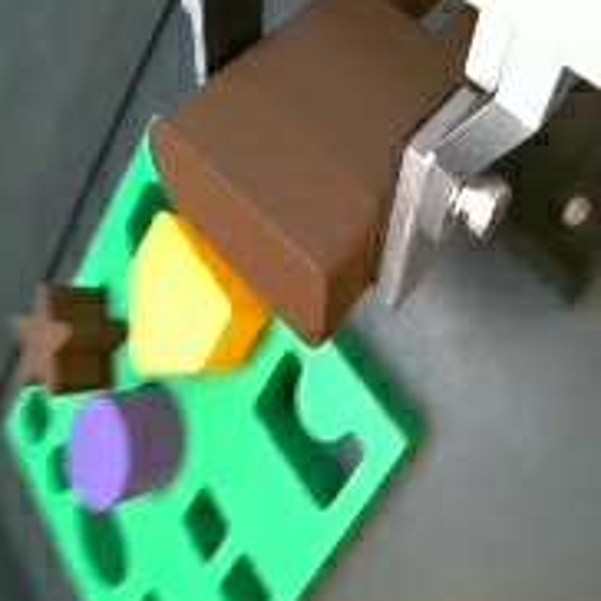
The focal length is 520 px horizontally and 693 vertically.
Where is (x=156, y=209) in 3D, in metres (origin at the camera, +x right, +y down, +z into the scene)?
(-0.104, -0.049, 0.367)

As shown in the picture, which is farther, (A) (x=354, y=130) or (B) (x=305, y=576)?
(B) (x=305, y=576)

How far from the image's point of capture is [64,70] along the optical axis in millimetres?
395

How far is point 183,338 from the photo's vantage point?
0.266 m

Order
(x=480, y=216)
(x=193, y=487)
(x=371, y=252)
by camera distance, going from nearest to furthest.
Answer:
(x=480, y=216) → (x=371, y=252) → (x=193, y=487)

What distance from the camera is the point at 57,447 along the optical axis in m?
0.380

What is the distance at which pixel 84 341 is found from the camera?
319mm

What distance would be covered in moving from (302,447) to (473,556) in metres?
0.107

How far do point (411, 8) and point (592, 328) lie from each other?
0.555ft

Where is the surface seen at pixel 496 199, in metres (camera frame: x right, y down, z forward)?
(0.042, -0.016, 0.111)

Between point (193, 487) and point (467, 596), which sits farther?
point (193, 487)

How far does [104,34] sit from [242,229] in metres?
0.325

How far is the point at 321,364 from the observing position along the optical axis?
288mm

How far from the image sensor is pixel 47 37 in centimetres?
38.4

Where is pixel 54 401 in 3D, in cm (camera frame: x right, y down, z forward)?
(-18.5, 5.7, 38.0)

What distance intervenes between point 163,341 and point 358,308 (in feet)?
0.411

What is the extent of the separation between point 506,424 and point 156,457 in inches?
7.91

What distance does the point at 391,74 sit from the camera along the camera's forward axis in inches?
6.07

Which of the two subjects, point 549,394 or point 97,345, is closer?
point 549,394

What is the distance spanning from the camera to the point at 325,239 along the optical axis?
0.123 meters

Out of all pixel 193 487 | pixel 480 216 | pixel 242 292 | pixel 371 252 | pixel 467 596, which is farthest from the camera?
pixel 193 487

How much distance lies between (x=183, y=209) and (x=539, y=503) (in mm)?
233

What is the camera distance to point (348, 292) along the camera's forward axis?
0.435 feet
